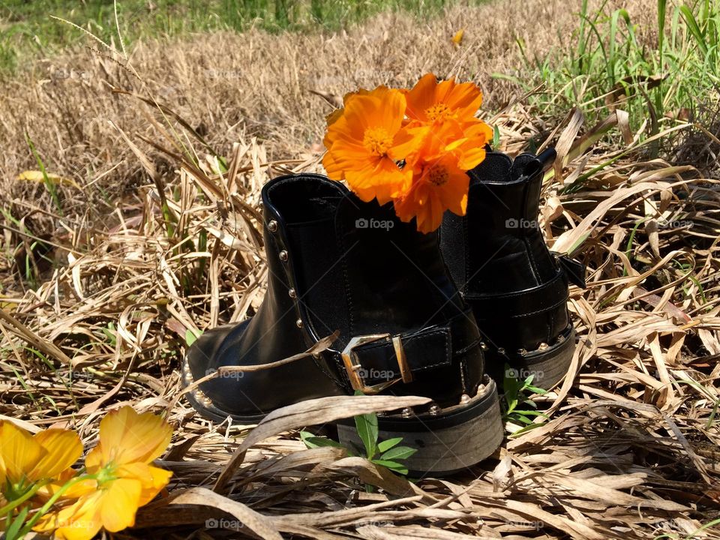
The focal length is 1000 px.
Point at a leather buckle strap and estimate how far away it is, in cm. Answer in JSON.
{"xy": [406, 353], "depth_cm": 64.1}
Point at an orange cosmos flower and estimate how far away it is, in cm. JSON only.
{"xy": [369, 145], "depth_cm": 61.1}
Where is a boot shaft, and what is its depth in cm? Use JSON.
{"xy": [366, 292], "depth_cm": 65.6}
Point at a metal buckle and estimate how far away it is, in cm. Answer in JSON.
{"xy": [358, 367], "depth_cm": 64.6}
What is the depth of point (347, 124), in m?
0.616
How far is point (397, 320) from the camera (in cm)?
65.4
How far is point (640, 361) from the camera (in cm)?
79.3
